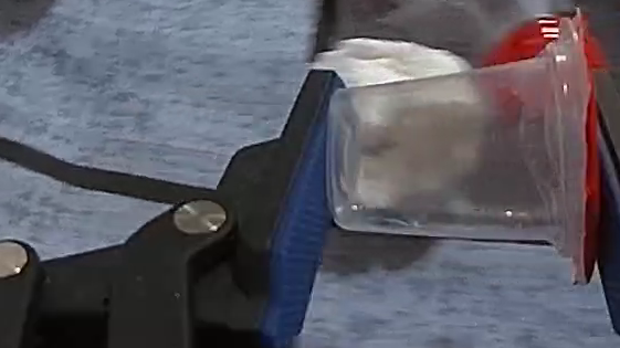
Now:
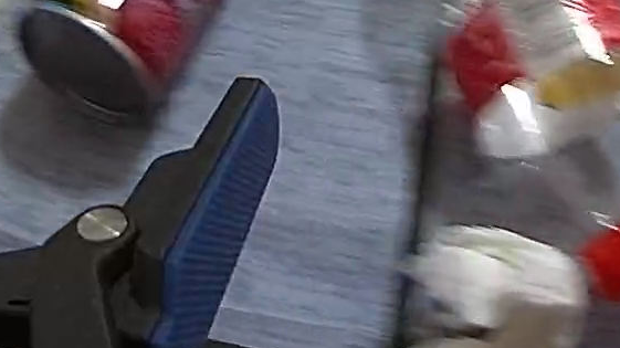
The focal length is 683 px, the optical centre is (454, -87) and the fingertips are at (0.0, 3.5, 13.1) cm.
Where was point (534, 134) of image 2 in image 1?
out of view
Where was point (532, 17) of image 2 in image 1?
out of view
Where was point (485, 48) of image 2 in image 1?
out of view
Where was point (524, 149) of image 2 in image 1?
out of view
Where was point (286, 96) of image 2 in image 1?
out of view
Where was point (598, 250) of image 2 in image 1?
[499, 60]
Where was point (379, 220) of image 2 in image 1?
[284, 51]
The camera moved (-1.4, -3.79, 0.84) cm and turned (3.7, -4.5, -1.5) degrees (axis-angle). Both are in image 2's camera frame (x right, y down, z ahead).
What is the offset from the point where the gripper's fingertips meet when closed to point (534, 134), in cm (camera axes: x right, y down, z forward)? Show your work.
Same point in image 1: out of view, so can't triangulate
Estimated depth: about 17.5 cm
Right of the camera: about 2.1 cm
Down from the camera: about 5.9 cm
From the fingertips = (right, down, depth) - fingertips = (2.1, 5.9, 17.5) - (0.0, 3.5, 13.1) = (2.1, 2.4, 4.4) cm
Would the fingertips close on that exact spot? no
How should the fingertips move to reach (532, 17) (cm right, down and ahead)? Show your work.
Same point in image 1: out of view, so can't triangulate
Estimated depth: about 18.8 cm
Right of the camera = (x - centre x) * depth / focal length = (532 - 454) * 18.8 / 683 = 2.1 cm
Down from the camera = (y - centre y) * depth / focal length = (17 - (-87)) * 18.8 / 683 = 2.9 cm
From the fingertips = (right, down, depth) - fingertips = (2.1, 2.9, 18.8) - (0.0, 3.5, 13.1) = (2.1, -0.6, 5.7) cm
Would the fingertips close on that exact spot? no
